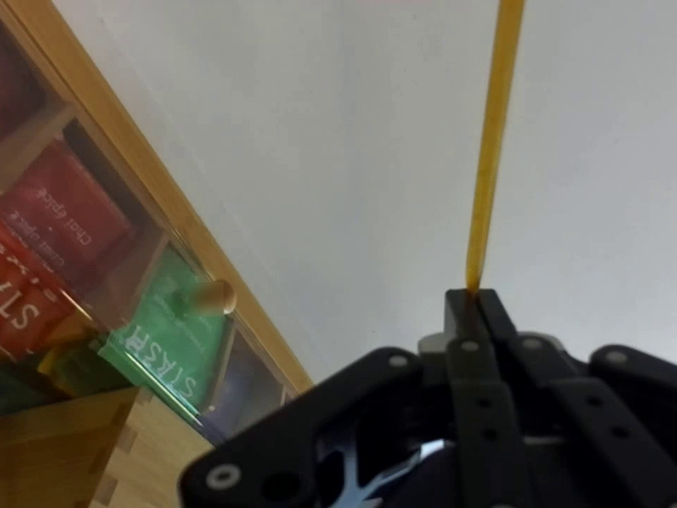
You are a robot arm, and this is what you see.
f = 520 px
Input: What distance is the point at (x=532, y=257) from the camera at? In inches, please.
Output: Approximately 11.3 inches.
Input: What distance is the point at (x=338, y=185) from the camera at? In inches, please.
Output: Approximately 10.5 inches.
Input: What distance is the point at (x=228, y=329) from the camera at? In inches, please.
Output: Approximately 11.0 inches.
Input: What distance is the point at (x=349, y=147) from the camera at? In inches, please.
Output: Approximately 9.9 inches.
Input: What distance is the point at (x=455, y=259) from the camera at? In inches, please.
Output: Approximately 11.6 inches.
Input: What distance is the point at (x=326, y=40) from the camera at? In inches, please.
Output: Approximately 8.6 inches.
